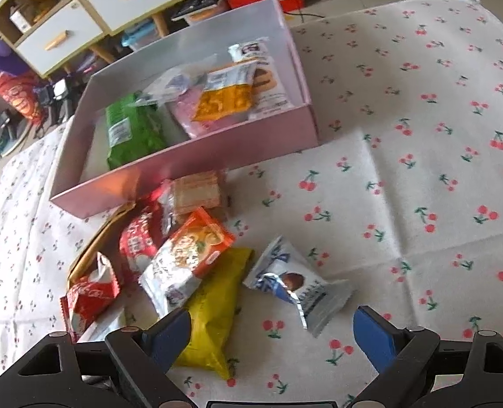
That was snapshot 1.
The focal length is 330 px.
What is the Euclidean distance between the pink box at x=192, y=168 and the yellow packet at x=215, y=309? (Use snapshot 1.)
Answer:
approximately 117 millimeters
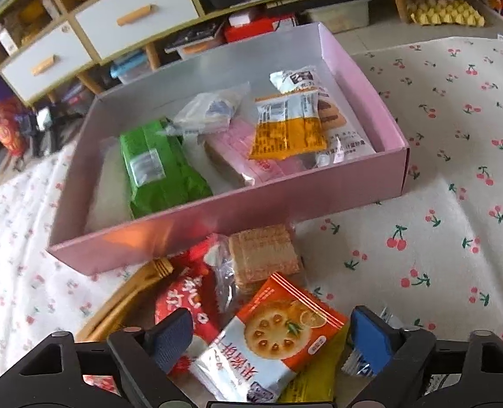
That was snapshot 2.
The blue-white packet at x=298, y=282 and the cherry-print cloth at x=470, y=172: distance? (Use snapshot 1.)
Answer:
approximately 143 millimeters
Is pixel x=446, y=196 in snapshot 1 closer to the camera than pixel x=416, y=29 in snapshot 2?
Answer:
yes
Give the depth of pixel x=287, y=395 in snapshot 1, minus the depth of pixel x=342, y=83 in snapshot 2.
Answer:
-104 millimeters
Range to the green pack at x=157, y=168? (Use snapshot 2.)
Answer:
approximately 214 millimeters
